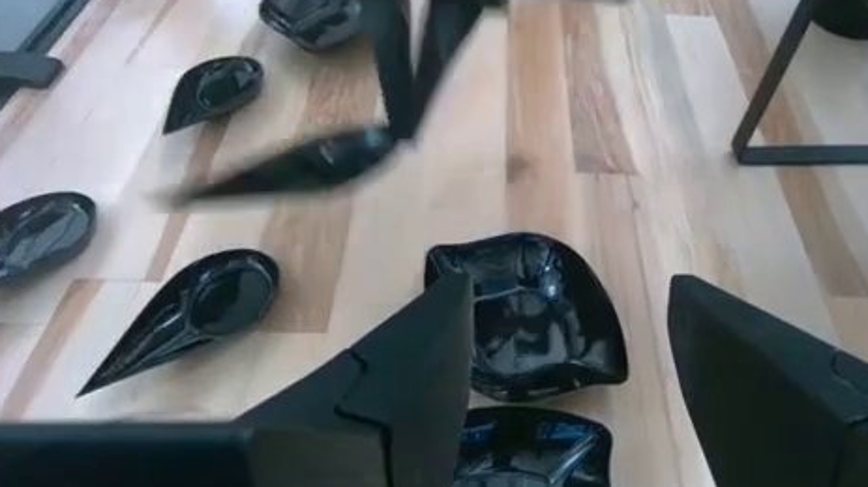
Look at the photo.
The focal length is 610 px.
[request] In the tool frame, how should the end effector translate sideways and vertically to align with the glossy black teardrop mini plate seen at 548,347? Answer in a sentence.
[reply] The in-plane displacement from the gripper axis to the glossy black teardrop mini plate seen at 548,347 amounts to 0.4 cm to the right and 10.8 cm down.
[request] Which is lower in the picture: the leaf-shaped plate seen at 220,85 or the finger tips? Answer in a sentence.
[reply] In the picture, the finger tips appear lower than the leaf-shaped plate seen at 220,85.
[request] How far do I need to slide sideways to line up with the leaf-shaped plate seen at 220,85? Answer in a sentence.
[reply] Seen from the wrist camera, the leaf-shaped plate seen at 220,85 is offset from the fingertips by 20.6 cm to the left.
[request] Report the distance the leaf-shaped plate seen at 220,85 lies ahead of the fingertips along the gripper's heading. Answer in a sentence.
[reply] Projected onto the approach axis, the distance from the fingertips to the leaf-shaped plate seen at 220,85 comes to 30.4 cm.
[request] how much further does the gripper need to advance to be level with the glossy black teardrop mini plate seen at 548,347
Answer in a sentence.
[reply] Along the gripper's pointing direction, the glossy black teardrop mini plate seen at 548,347 lies ahead of the fingertips by 14.1 cm.
